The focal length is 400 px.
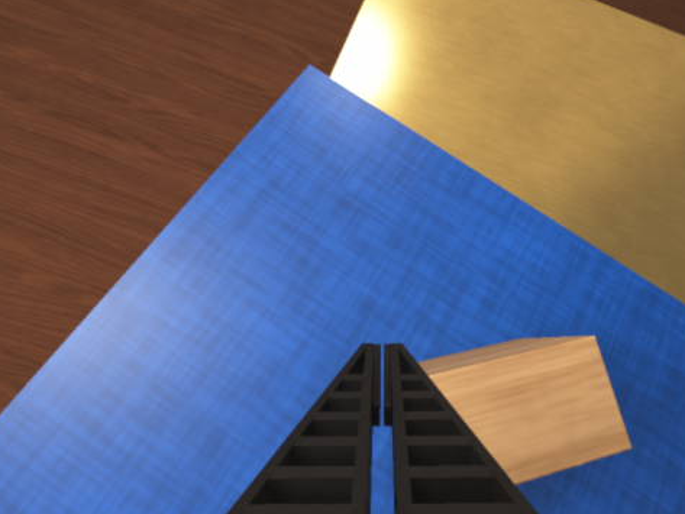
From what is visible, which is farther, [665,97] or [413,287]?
[665,97]

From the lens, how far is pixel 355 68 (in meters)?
0.335

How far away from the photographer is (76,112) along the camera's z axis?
1.186 m

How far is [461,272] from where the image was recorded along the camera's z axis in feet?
0.987

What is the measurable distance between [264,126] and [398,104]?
114 millimetres

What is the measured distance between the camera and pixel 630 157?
1.093ft

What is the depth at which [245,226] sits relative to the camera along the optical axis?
0.300 m

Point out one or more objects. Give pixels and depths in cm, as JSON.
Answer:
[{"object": "block", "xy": [535, 403], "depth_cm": 19.8}]

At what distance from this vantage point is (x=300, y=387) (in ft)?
0.915

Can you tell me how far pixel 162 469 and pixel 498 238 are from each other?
27.6 centimetres

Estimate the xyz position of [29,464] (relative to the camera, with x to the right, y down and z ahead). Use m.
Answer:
(-0.180, 0.119, 0.264)

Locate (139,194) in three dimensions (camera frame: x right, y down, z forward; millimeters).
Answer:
(-549, -176, 1146)

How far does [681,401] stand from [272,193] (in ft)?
1.139

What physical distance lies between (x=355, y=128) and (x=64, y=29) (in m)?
1.374

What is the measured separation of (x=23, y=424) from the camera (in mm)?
268

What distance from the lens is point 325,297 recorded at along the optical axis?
0.292 m
